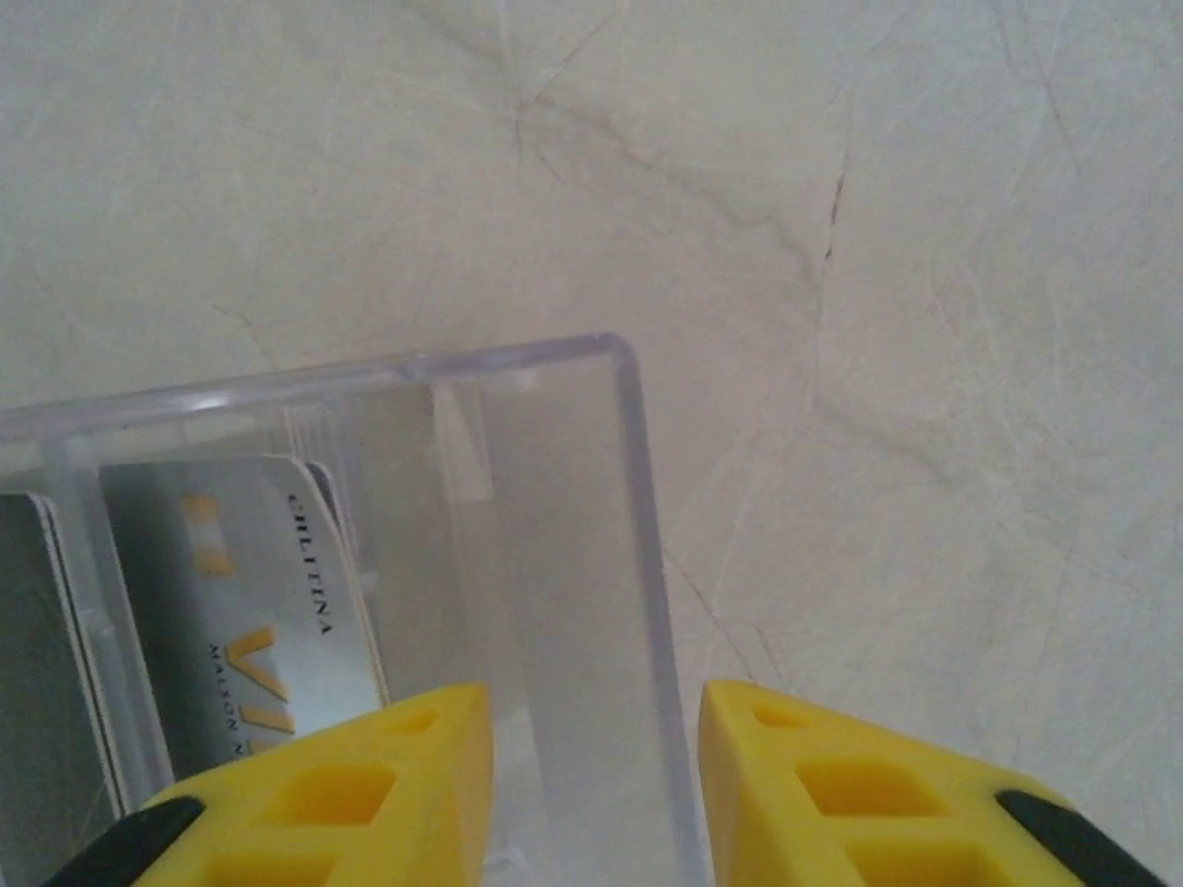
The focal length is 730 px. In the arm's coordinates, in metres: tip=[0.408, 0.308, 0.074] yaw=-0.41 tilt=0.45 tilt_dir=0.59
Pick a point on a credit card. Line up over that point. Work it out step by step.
Credit card: at (252, 627)
Going straight down, the gripper lands at: (521, 598)
Gap right in the picture ≈ -0.046 m
Gap up in the picture ≈ 0.006 m, after correcting for the viewing angle (in raw pixels, the point is below the landing spot)
Picture right, in the arm's axes = (cos(yaw), sin(yaw)) = (cos(-0.41), sin(-0.41)) = (0.917, -0.399)
Picture up, in the arm's axes = (-sin(yaw), cos(yaw)) = (0.399, 0.917)
Move = gap right * picture right + gap up * picture up = -0.046 * (0.917, -0.399) + 0.006 * (0.399, 0.917) = (-0.040, 0.024) m
Target = tip + move = (0.408, 0.308) + (-0.040, 0.024) = (0.368, 0.332) m
Length of the move = sqrt((-0.040)^2 + 0.024^2) = 0.047 m
Lined up before the move (within 0.02 m)? 0.047 >= 0.02, so no
